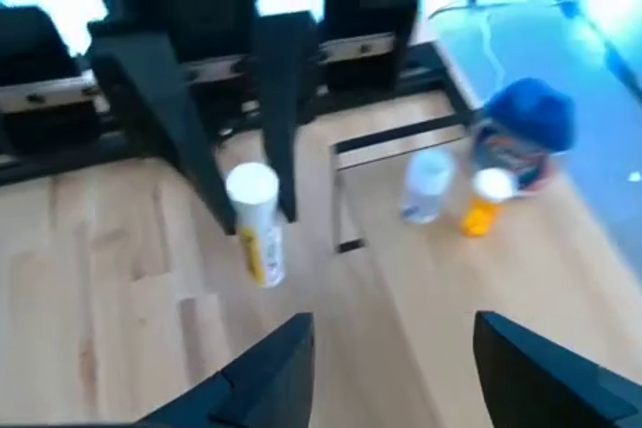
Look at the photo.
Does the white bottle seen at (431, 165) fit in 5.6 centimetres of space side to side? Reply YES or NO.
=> YES
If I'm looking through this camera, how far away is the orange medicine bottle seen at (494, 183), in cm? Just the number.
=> 32.8
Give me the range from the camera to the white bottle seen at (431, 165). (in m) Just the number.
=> 0.340
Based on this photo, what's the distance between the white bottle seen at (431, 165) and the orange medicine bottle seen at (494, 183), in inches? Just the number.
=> 1.9
